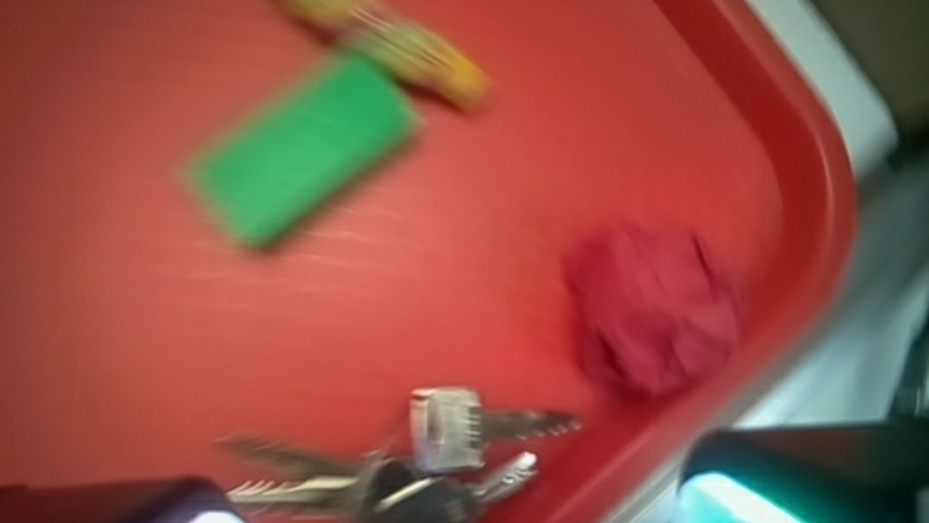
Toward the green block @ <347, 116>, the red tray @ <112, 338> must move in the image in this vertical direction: up.
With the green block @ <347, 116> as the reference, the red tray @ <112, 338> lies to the left in the picture.
